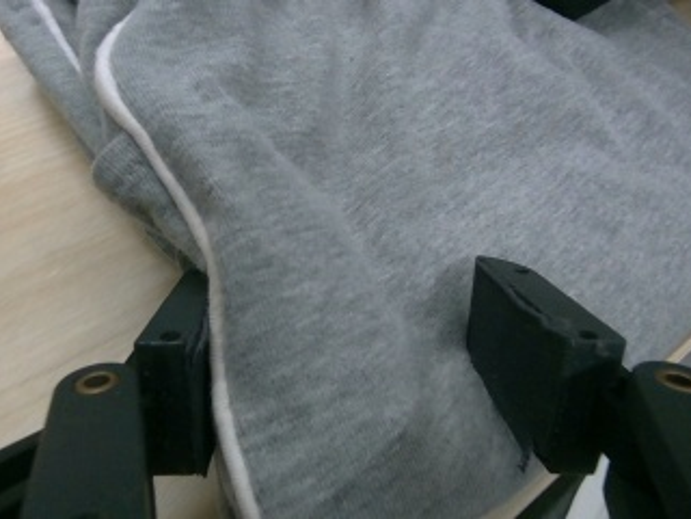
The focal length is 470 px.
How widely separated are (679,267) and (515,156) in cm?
5.0

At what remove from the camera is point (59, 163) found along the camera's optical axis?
12.6cm

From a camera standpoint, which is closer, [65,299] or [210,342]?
[210,342]

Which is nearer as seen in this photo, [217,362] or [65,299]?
[217,362]

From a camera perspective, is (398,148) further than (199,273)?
Yes

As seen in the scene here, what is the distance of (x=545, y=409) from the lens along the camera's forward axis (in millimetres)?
75

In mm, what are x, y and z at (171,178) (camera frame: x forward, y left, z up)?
(89, 34, 16)

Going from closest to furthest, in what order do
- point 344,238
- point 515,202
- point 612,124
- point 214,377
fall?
1. point 214,377
2. point 344,238
3. point 515,202
4. point 612,124

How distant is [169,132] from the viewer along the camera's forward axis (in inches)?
3.53

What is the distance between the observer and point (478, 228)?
0.114m

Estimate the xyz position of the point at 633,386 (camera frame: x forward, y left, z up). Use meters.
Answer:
(0.066, -0.039, -0.017)

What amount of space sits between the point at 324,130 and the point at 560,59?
0.103 meters

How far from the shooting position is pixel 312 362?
0.268 ft

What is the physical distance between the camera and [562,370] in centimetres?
7.2

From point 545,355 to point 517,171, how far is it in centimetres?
7.2

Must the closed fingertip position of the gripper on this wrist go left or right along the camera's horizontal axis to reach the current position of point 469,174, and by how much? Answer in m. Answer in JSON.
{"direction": "right", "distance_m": 0.030}

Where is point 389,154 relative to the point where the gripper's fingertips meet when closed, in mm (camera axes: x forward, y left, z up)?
(9, -9, 35)

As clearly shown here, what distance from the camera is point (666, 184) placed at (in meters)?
0.148

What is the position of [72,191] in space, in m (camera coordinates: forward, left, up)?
(0.122, 0.074, 0.018)

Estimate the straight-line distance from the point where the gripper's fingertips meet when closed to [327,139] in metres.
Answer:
0.039

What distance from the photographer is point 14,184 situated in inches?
4.71

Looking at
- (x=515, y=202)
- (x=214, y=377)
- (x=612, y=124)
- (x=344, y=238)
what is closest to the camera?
(x=214, y=377)

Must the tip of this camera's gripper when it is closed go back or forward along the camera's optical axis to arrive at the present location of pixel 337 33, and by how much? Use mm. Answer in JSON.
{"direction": "forward", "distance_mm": 34}

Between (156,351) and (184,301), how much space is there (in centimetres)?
1.3

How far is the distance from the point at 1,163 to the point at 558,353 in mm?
142

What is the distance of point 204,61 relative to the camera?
111 millimetres
